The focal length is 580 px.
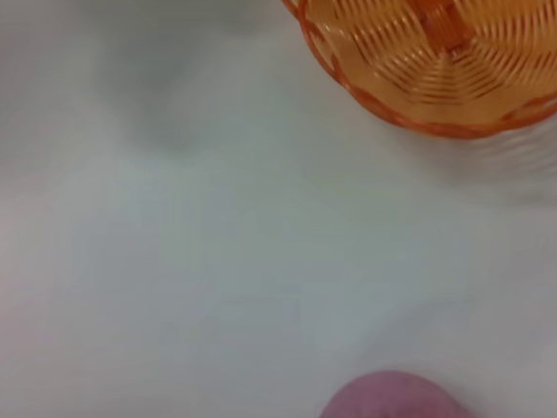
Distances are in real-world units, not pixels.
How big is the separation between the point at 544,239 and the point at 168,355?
6.34 inches

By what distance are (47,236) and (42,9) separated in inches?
4.81

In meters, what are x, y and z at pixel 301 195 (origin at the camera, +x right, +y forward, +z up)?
(0.010, 0.255, 0.006)

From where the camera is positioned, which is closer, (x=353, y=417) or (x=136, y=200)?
(x=353, y=417)

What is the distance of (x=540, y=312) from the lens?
0.741ft

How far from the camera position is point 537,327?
0.225 meters

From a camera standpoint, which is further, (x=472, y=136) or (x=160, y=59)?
(x=160, y=59)

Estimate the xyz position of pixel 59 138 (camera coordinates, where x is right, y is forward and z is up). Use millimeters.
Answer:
(-105, 285, 34)

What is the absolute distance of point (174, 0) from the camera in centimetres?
29.4

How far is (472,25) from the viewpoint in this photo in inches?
10.11

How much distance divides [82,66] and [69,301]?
0.116 m

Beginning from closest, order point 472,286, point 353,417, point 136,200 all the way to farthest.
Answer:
point 353,417, point 472,286, point 136,200

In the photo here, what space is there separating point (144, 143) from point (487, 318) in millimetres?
169

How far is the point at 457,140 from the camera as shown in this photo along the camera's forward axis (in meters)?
0.249

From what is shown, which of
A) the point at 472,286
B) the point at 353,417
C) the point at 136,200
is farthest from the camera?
the point at 136,200

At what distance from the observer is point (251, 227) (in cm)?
25.6

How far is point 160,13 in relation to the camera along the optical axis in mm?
293

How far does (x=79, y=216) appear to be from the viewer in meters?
0.272

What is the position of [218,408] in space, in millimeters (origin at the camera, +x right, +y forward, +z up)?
(-24, 238, -81)

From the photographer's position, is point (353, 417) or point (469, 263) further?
point (469, 263)

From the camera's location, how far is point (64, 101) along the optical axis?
0.290m

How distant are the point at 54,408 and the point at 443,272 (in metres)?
0.172

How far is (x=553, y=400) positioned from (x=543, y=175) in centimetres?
8.8
